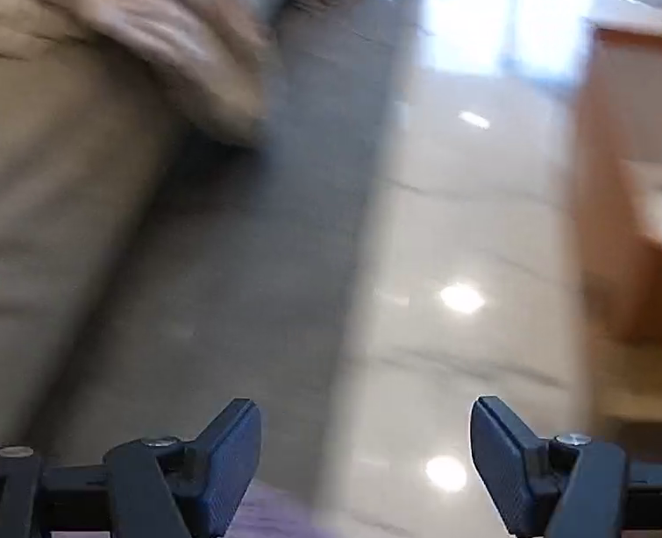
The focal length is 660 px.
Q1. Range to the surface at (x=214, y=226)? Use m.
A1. 1.025

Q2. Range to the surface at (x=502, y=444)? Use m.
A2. 0.112

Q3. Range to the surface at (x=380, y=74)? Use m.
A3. 1.319

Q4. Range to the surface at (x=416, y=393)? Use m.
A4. 0.337

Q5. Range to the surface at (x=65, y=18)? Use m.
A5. 0.703

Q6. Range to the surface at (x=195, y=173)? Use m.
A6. 1.124

